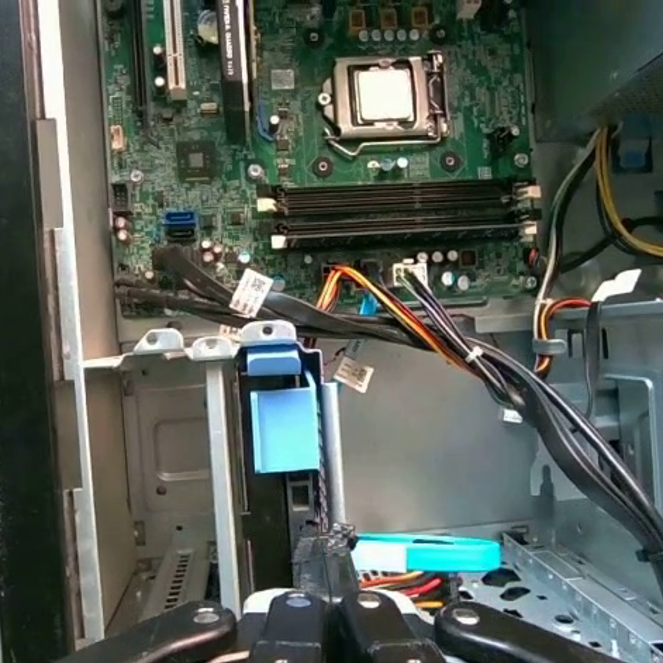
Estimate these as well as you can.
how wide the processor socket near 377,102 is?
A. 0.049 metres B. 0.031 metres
A. 0.049 metres

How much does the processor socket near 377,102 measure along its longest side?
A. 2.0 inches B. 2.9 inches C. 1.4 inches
B. 2.9 inches

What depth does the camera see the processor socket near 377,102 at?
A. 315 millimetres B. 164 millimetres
A. 315 millimetres

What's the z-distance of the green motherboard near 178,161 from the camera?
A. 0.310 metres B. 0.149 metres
A. 0.310 metres

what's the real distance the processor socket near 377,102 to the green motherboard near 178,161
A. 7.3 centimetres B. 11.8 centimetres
B. 11.8 centimetres

